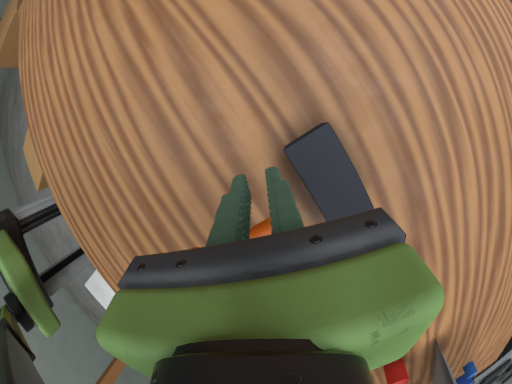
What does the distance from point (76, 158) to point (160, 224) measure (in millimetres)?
279

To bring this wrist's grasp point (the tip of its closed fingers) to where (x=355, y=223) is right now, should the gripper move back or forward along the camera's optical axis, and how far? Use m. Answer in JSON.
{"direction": "back", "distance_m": 0.118}

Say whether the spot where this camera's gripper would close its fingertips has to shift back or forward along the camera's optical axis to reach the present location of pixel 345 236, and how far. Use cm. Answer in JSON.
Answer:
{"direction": "back", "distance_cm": 12.2}

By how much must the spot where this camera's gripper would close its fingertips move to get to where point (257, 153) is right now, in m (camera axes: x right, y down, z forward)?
(0.000, -0.045, 0.098)

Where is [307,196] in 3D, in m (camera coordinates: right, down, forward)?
(0.073, 0.006, 0.289)

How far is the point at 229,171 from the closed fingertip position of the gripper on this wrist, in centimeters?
12.1

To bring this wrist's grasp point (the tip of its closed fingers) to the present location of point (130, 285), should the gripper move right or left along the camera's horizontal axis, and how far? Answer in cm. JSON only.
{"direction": "left", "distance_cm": 5.1}

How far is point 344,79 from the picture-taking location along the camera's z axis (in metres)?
0.23

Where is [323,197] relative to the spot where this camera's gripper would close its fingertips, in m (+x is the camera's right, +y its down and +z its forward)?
(0.076, 0.014, 0.044)

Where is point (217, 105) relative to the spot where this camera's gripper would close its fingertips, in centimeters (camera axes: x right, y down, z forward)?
(-5.6, -11.4, 8.6)

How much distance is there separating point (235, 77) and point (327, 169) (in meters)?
0.17

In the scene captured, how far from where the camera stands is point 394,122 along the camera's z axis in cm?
23.5

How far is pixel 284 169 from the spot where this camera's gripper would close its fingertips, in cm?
10.7

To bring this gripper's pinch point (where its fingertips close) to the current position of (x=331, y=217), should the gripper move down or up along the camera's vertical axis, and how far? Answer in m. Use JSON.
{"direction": "down", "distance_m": 0.038}

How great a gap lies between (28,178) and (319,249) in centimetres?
361.7

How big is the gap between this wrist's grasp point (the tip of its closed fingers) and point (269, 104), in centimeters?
13.3

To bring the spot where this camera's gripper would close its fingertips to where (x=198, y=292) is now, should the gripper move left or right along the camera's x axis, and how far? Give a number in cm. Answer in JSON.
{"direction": "left", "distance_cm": 1.9}

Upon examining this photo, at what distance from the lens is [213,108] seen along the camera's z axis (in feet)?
0.90

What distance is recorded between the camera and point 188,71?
262 mm

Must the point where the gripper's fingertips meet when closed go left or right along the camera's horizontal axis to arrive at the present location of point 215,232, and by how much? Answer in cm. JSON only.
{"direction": "left", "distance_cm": 2.3}
